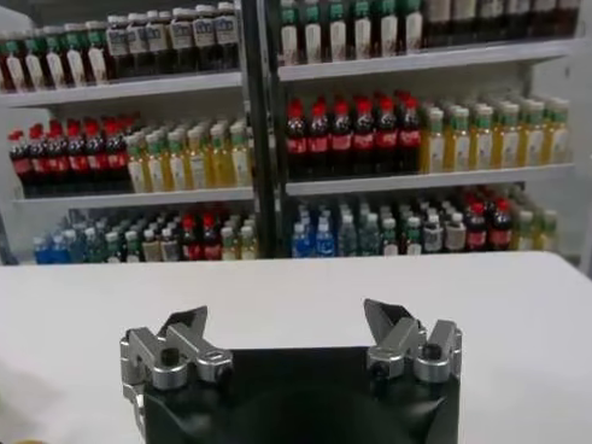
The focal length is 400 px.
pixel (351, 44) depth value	121.8 cm
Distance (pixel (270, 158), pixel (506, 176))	72.1 cm
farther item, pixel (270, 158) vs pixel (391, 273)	pixel (270, 158)
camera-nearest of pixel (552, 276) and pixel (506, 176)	pixel (552, 276)
